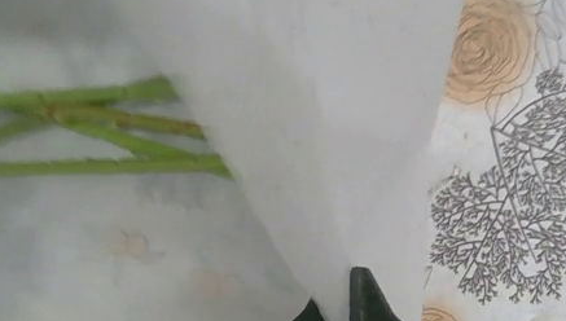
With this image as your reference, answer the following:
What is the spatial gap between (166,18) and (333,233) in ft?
0.316

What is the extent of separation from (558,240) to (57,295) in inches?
7.27

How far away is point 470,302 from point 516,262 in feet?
0.070

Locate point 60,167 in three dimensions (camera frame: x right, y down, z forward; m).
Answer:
(-0.080, 0.003, 0.215)

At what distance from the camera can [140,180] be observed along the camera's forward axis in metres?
0.211

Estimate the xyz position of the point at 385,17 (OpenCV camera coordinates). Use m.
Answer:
(0.036, -0.049, 0.193)

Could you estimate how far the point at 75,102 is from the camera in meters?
0.213

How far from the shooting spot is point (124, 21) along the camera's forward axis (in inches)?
8.32

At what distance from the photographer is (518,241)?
0.184 m

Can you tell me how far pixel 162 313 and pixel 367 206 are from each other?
8.6 cm

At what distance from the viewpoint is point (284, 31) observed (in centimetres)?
20.1

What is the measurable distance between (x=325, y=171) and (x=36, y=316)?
0.404 feet

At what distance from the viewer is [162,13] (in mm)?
209

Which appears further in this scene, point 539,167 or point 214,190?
point 214,190

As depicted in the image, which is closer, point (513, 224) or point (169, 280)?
point (513, 224)

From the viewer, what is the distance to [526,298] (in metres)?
0.183

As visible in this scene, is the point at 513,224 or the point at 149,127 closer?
the point at 513,224

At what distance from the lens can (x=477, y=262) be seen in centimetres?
18.7

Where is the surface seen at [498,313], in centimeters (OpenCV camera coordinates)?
(7.6, 5.4, 18.5)

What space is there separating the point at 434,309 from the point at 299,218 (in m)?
0.058

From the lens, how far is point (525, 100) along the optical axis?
0.602 ft
